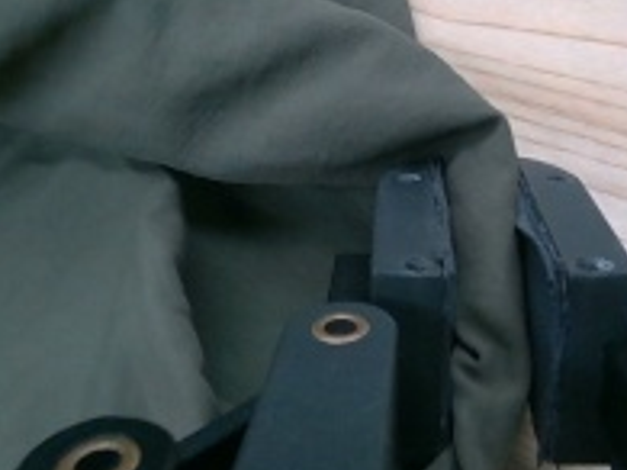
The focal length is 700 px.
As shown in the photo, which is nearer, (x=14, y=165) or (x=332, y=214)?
(x=332, y=214)

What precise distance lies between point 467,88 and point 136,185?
2.13 inches

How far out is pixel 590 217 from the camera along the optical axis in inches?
3.06

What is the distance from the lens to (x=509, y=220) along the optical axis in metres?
0.087

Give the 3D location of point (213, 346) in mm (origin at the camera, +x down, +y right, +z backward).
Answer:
(15, -13, -100)

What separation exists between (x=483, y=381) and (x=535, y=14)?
0.257 feet

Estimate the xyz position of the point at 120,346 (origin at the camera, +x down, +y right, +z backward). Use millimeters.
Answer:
(15, -25, -100)

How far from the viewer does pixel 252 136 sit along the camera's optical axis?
10.1cm

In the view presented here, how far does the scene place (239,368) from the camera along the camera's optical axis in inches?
3.84

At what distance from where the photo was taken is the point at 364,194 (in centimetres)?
10.0

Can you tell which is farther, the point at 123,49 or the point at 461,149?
the point at 123,49

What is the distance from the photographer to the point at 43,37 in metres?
0.121

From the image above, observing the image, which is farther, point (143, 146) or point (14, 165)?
point (14, 165)

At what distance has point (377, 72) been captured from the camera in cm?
9.6

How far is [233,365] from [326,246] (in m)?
0.020

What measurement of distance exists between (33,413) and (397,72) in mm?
67

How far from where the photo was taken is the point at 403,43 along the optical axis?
97 mm

